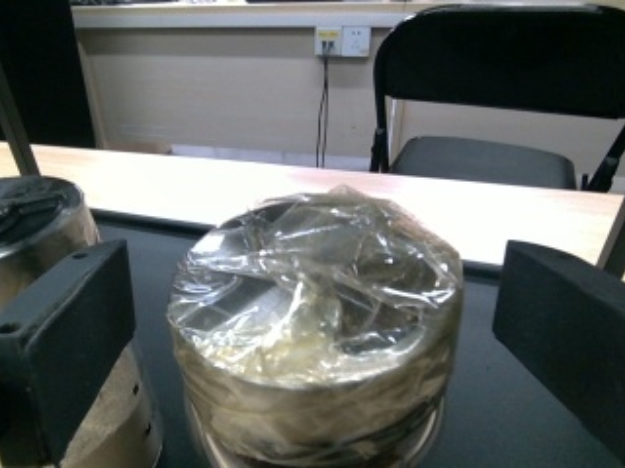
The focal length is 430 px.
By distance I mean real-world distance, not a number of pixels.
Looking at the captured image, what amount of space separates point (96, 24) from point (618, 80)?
165.1 cm

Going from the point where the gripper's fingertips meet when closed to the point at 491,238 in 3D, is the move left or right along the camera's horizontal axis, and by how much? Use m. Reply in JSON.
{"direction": "right", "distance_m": 0.147}

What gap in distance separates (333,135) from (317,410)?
1.62 meters

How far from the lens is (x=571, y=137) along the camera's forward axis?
1477mm

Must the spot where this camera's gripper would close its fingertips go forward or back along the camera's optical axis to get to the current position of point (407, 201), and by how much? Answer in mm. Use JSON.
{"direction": "forward", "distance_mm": 301}

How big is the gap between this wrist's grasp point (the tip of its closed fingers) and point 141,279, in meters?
0.21

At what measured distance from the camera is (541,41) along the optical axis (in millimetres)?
778

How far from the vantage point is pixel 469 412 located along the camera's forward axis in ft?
0.70

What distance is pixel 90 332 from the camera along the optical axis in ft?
0.24

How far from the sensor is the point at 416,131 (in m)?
1.55

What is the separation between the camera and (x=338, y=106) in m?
1.58

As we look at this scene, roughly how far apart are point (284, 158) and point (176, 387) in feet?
5.08

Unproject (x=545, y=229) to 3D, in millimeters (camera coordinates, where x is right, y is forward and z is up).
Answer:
(196, 378, 4)

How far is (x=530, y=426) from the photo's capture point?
0.683ft

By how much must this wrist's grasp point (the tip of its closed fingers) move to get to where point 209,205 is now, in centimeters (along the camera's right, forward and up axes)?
(-9.7, 28.8, 3.4)

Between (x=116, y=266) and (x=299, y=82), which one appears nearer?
(x=116, y=266)

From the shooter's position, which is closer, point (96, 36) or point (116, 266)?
point (116, 266)

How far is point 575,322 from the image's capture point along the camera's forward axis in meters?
0.08

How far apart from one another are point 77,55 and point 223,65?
0.50 meters

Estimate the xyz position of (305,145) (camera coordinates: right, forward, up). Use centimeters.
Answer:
(-3.0, 166.7, 34.6)

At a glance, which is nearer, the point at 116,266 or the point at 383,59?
the point at 116,266

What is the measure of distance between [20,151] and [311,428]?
35.8cm

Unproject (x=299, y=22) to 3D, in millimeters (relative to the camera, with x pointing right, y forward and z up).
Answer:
(-45, 1441, 718)

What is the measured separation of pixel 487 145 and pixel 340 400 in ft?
4.22

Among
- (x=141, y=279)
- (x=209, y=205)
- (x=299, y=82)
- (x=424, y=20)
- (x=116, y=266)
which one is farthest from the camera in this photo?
(x=299, y=82)

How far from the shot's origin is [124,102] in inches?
67.69

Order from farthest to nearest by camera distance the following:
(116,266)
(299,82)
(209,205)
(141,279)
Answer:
(299,82)
(209,205)
(141,279)
(116,266)
